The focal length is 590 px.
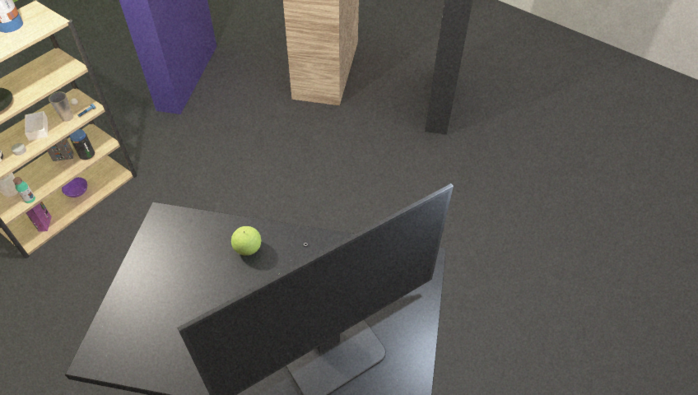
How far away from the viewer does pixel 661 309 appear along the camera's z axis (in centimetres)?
234.8

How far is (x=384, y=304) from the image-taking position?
1367mm

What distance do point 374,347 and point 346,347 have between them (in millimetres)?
66

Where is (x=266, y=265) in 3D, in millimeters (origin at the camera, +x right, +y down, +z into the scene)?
(-217, 178, 1538)

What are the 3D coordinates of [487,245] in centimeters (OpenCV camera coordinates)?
(60.0, 20.8, 253.4)

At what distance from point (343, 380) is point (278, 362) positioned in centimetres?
17.4

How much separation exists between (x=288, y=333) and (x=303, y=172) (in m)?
1.656

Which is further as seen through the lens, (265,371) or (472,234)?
(472,234)

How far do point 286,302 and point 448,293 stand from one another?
1.411 meters

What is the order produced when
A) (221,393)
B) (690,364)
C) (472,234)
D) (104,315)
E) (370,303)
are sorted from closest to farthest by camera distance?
(221,393), (370,303), (104,315), (690,364), (472,234)

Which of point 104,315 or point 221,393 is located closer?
point 221,393

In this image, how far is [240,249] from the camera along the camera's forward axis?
4.958 ft

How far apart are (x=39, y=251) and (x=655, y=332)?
99.97 inches

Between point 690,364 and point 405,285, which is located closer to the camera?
point 405,285

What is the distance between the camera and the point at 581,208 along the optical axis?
2666 mm

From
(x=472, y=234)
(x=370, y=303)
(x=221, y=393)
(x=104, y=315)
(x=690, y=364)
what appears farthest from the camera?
(x=472, y=234)

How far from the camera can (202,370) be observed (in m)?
1.086

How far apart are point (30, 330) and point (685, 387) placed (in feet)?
8.127

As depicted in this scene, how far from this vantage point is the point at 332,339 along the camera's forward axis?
1356 mm

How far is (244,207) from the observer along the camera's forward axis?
8.702ft

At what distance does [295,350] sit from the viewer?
1.259 m

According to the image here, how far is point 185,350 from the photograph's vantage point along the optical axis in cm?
138.7

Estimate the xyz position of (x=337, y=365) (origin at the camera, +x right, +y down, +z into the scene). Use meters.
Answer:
(-0.026, 0.390, 1.356)
